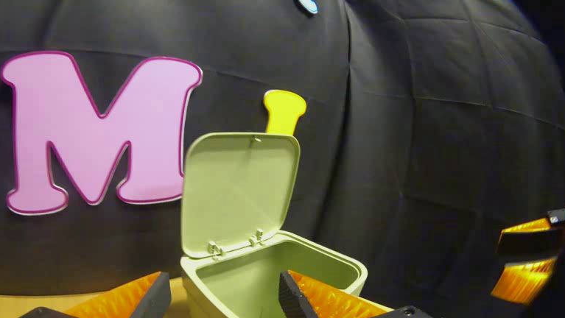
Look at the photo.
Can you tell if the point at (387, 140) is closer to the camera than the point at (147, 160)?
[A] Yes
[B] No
B
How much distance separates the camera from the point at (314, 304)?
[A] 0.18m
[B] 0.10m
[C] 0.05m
B
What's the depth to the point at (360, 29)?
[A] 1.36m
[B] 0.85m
B
